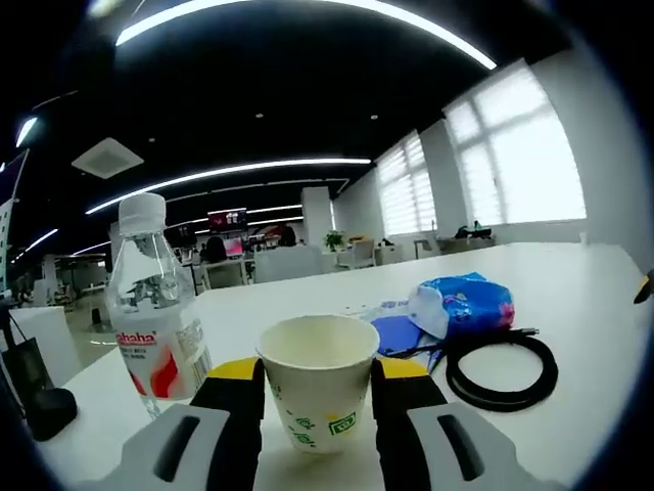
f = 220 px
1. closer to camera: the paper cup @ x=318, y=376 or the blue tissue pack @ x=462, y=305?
The paper cup
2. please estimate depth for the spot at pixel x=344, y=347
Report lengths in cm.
12.4cm
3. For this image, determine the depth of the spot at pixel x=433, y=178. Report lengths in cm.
286.2cm
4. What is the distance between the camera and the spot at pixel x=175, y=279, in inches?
3.7in
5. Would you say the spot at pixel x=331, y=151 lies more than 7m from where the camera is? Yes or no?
No
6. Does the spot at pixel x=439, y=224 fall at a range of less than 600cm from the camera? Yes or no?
Yes
